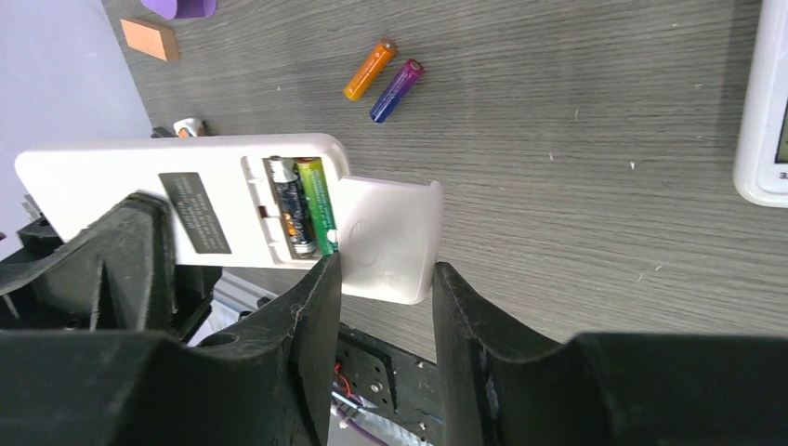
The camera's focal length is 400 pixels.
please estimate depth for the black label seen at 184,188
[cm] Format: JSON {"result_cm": 14.4}
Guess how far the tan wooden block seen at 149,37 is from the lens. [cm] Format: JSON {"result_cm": 36.0}
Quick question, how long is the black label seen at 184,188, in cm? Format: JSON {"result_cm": 3.5}
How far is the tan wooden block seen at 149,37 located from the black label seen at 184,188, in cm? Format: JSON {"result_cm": 30.4}
